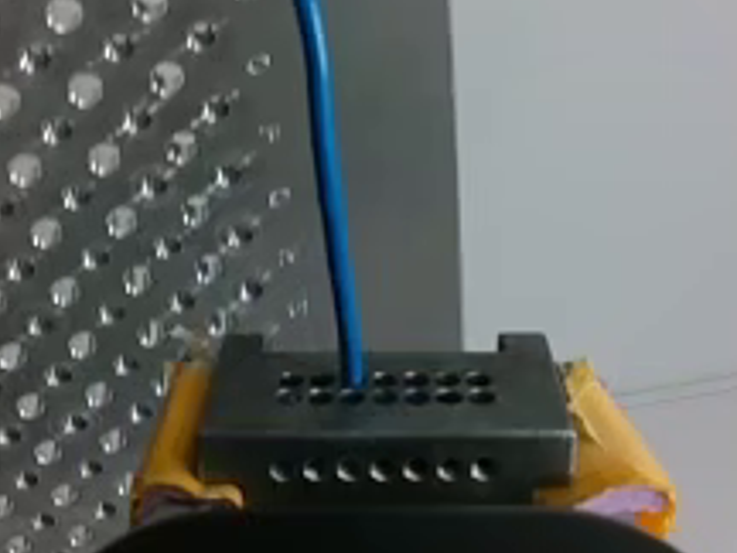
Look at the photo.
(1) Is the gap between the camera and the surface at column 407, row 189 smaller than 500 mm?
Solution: yes
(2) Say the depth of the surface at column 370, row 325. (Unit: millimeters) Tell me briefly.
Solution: About 312 mm.
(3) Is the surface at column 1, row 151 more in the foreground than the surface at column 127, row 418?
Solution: yes
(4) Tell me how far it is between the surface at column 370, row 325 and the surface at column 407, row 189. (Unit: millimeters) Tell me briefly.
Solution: Straight line: 49 mm.
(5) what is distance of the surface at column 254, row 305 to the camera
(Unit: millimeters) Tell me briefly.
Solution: 300 mm from the camera.
